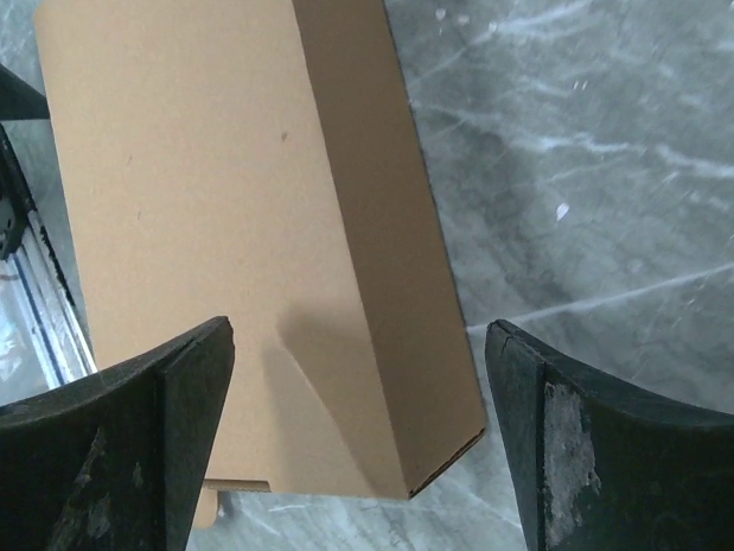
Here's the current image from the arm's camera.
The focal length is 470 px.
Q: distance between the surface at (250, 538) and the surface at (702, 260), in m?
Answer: 0.278 m
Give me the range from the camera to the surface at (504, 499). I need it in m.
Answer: 0.184 m
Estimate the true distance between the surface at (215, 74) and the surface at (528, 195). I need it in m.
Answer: 0.123 m
